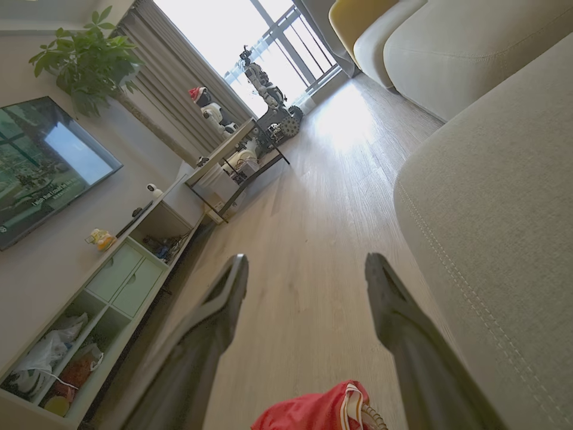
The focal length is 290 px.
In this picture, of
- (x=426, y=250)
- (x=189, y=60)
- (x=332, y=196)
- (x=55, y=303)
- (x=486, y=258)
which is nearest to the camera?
(x=486, y=258)

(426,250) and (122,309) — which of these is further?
(122,309)

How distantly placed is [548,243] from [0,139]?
272.9 cm

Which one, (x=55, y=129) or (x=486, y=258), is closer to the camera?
(x=486, y=258)

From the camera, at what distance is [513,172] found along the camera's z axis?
26.6 centimetres

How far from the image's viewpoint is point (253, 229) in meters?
1.903

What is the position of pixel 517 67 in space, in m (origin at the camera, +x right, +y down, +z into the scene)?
(0.421, -0.270, 0.506)

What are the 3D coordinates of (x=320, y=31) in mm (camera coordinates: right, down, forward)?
(363, -1970, 3141)

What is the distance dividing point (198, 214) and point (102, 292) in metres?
0.974

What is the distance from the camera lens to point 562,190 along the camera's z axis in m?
0.216

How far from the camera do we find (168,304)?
78.94 inches

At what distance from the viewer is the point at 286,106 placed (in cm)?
346.9

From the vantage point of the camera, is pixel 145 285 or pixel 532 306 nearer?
pixel 532 306

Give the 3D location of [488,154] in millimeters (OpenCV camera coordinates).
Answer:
(222, -66, 310)

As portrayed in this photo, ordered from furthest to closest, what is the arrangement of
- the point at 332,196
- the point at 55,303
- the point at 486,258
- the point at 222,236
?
the point at 222,236, the point at 55,303, the point at 332,196, the point at 486,258

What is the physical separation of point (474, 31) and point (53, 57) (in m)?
3.209

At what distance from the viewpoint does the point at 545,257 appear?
198 millimetres

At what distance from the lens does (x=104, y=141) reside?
266.6cm

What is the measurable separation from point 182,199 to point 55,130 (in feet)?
3.472

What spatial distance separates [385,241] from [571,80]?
2.148 feet

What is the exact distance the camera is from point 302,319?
3.009 feet

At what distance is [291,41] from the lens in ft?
11.527

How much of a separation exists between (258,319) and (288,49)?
11.289 feet
